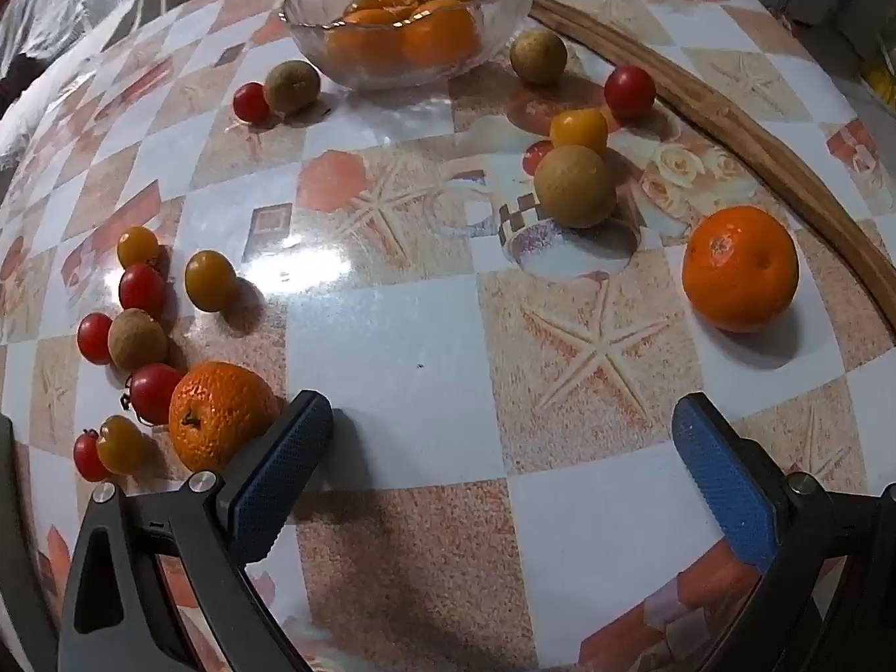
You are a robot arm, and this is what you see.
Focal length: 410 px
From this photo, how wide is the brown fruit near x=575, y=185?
roughly 2.4 cm
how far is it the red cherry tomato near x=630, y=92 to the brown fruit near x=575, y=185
roughly 6.0 cm
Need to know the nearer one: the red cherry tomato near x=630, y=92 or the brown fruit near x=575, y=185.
the brown fruit
